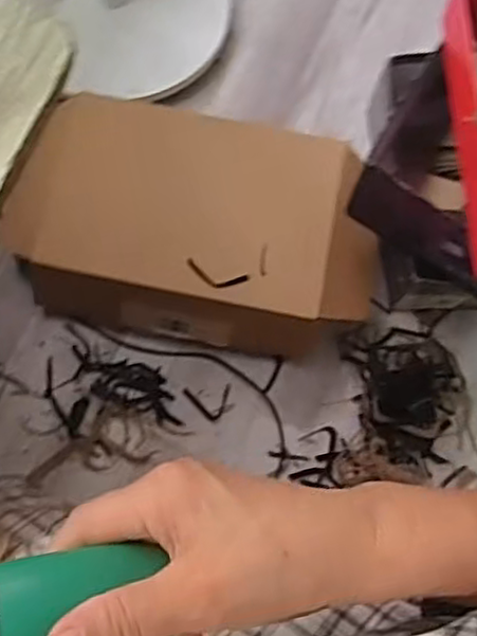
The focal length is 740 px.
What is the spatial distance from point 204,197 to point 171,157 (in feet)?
0.228

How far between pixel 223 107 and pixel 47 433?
21.65 inches

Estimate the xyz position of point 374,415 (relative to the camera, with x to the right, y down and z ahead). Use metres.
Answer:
(0.175, 0.125, 0.951)

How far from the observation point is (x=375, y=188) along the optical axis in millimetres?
844

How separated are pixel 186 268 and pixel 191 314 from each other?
6.6 centimetres

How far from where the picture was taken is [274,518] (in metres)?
0.269

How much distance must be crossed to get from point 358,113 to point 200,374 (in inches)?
19.02

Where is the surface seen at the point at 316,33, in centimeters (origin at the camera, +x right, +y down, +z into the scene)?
(12.4, -45.4, 119.8)

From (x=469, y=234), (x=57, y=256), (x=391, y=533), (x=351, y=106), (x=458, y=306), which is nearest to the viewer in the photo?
(x=391, y=533)

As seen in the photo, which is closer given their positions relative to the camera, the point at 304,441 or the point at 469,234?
the point at 469,234

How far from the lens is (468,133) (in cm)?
77.3

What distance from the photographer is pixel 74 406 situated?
37.12 inches

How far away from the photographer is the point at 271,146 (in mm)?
989

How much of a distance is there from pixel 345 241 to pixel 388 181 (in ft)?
0.413

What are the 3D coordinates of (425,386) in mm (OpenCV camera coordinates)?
(240, 89, 958)

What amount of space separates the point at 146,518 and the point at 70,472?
671 mm

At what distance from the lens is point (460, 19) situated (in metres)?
0.820

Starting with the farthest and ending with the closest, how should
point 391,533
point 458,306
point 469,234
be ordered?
point 458,306 > point 469,234 > point 391,533

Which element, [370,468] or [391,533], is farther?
[370,468]

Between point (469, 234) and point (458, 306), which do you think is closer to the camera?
point (469, 234)

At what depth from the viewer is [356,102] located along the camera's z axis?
3.798 ft

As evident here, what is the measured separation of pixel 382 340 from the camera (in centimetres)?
100.0

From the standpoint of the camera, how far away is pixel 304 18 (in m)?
1.206
